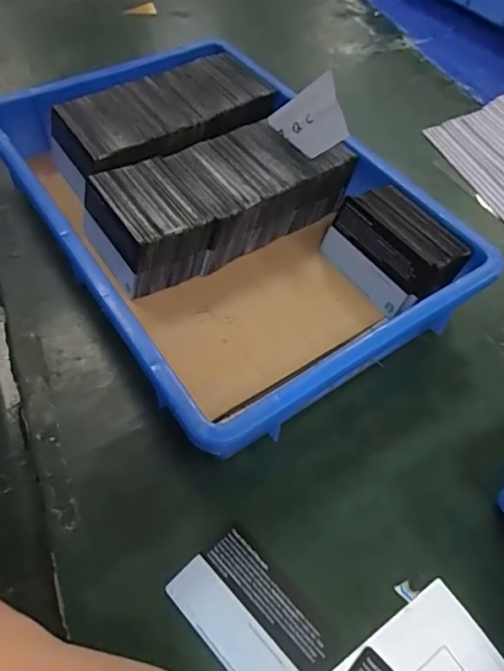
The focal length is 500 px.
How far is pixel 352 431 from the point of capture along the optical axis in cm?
32.9

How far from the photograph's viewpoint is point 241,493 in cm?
30.2

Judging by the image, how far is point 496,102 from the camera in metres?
0.514

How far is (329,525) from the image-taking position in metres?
0.290

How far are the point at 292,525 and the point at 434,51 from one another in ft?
2.017

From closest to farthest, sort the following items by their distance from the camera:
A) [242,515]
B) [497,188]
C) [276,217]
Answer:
[242,515]
[276,217]
[497,188]

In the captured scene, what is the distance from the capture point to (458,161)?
1.610ft

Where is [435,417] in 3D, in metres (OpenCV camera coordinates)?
(0.121, 0.054, 0.331)

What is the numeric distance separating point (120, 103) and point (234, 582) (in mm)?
368

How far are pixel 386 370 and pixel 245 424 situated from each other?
0.137 m

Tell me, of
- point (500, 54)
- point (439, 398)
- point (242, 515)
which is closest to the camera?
point (242, 515)

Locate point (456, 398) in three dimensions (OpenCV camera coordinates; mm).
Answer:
(138, 43, 340)

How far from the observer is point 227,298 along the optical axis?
36.8cm

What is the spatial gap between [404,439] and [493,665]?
122 millimetres

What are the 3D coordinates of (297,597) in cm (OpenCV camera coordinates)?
(2.4, 14.1, 27.1)

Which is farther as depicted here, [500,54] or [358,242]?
[500,54]

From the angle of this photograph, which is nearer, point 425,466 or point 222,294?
point 425,466

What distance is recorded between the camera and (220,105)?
424mm

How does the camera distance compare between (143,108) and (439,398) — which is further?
(143,108)

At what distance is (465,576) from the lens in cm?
28.2

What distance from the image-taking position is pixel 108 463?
308 mm

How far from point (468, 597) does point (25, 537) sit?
0.825ft

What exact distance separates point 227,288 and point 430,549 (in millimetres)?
216
